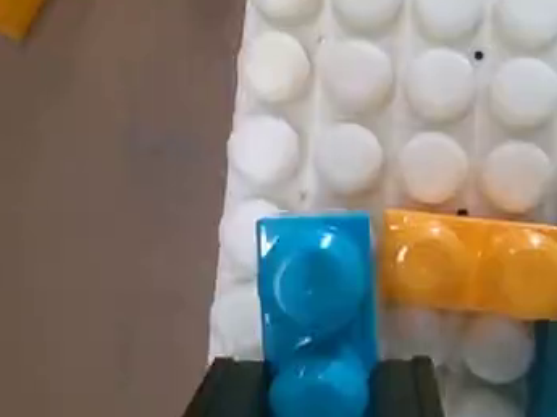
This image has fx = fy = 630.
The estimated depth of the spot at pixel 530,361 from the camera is 9 in.
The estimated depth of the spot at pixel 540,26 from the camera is 9 in.
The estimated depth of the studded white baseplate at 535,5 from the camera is 9 in.
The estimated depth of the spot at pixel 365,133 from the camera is 9 in.
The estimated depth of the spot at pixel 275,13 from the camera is 9 in.
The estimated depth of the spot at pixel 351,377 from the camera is 5 in.
